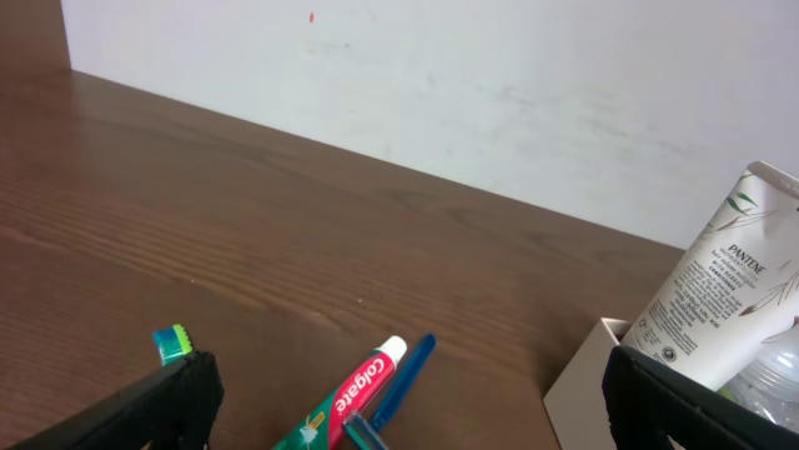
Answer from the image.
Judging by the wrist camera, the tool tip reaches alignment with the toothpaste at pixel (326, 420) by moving down.
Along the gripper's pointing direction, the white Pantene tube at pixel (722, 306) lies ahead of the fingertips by 9 cm.
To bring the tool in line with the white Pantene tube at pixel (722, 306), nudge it right.
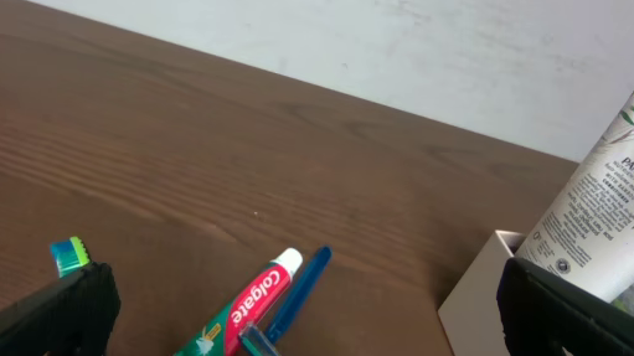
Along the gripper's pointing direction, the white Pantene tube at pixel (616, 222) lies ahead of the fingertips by 9 cm.
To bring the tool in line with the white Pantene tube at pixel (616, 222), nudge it right.
